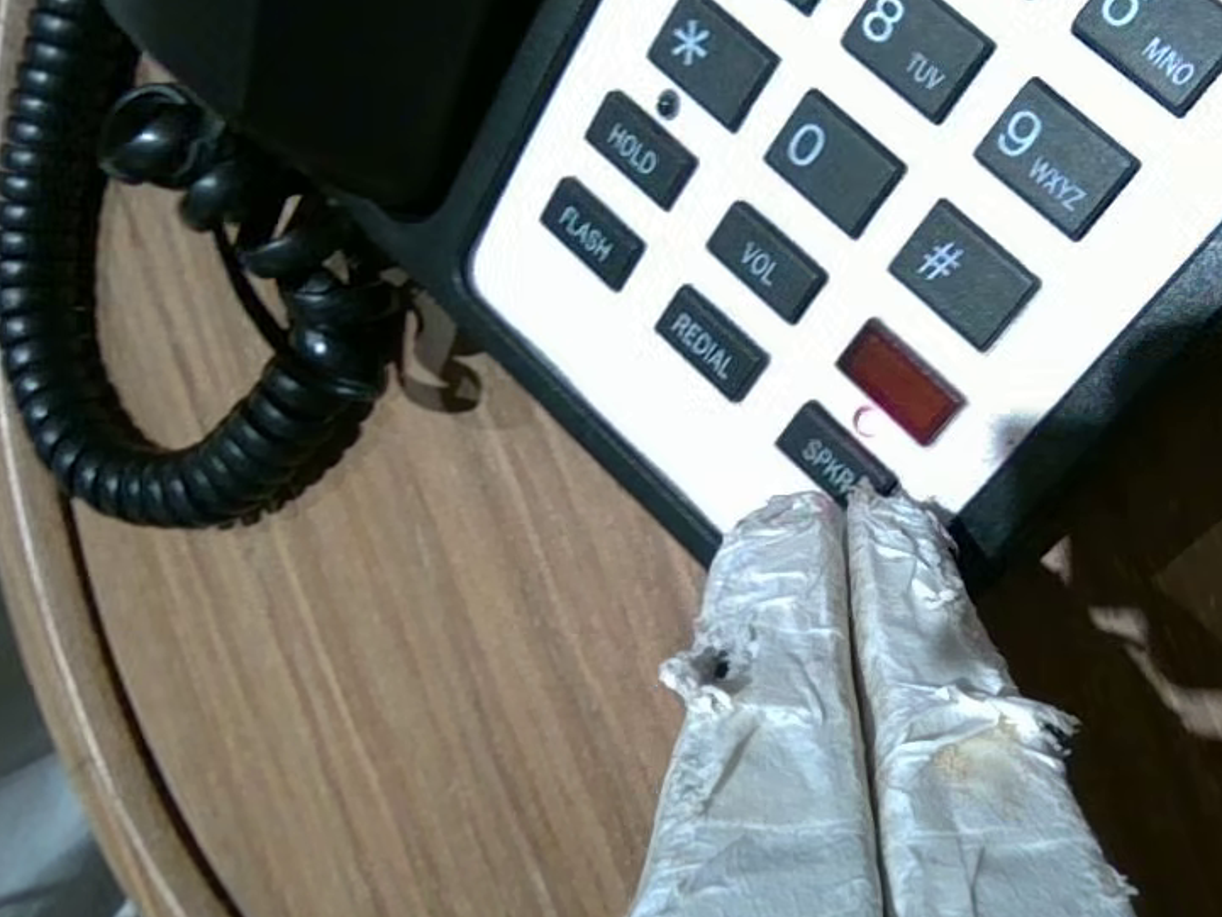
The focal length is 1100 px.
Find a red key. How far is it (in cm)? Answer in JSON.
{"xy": [899, 383], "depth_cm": 13.1}
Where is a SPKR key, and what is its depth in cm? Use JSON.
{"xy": [827, 455], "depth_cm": 13.7}
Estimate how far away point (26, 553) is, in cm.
25.6
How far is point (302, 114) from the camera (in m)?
0.14
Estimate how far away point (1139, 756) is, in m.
0.16
